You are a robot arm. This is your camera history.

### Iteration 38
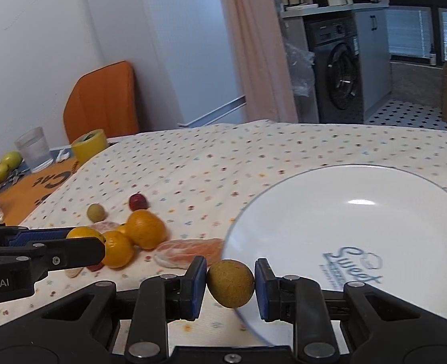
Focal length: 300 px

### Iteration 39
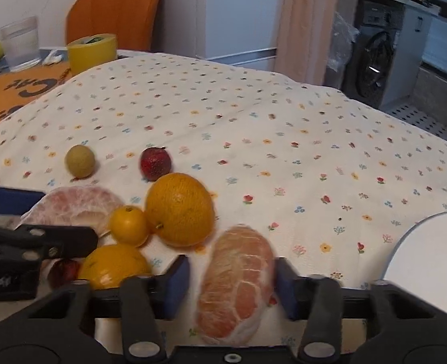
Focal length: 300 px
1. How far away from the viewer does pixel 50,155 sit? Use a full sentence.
From the viewpoint of this photo, pixel 50,155 is 24.6 centimetres away.
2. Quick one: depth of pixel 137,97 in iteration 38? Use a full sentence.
The distance between the lens and pixel 137,97 in iteration 38 is 121.5 centimetres.
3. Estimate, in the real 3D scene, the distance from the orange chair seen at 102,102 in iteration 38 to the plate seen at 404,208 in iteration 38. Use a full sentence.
The segment joining the orange chair seen at 102,102 in iteration 38 and the plate seen at 404,208 in iteration 38 has a length of 125.5 centimetres.
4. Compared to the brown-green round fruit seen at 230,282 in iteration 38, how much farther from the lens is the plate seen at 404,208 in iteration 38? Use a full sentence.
Subtracting the depth of the brown-green round fruit seen at 230,282 in iteration 38 from that of the plate seen at 404,208 in iteration 38 gives 11.3 centimetres.
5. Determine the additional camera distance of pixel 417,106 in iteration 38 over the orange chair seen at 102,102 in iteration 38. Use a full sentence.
Pixel 417,106 in iteration 38 is farther from the camera than the orange chair seen at 102,102 in iteration 38 by 91.0 centimetres.
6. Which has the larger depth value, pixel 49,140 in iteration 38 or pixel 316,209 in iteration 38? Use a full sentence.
Ranking pixel 49,140 in iteration 38 and pixel 316,209 in iteration 38 by depth, the farther comes out as pixel 49,140 in iteration 38.
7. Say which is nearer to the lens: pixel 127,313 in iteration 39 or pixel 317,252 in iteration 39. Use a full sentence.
Between pixel 127,313 in iteration 39 and pixel 317,252 in iteration 39, the one that comes first in depth is pixel 127,313 in iteration 39.
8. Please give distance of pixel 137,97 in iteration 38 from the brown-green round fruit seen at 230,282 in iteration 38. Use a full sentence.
Pixel 137,97 in iteration 38 and the brown-green round fruit seen at 230,282 in iteration 38 are 122.5 centimetres apart.
